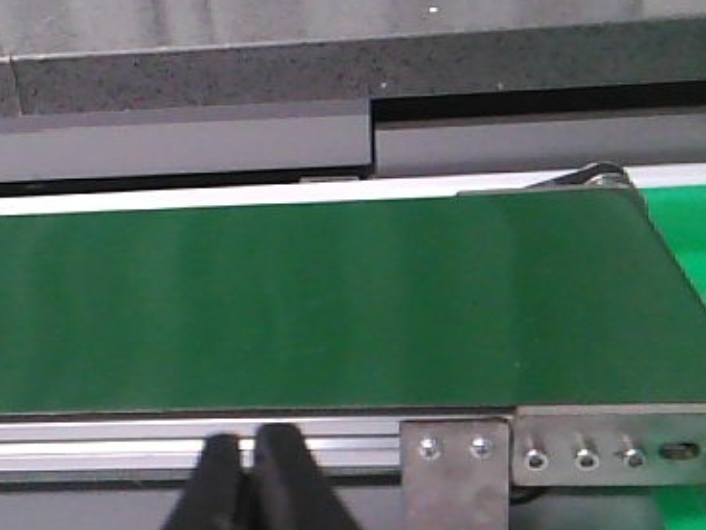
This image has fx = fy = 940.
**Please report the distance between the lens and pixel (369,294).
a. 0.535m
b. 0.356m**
b

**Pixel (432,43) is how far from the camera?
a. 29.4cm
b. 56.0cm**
b

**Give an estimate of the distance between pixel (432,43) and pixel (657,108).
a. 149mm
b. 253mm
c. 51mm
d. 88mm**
a

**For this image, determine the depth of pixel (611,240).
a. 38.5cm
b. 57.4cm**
a

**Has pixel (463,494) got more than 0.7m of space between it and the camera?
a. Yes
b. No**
b

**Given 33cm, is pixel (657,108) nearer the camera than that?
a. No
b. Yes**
a

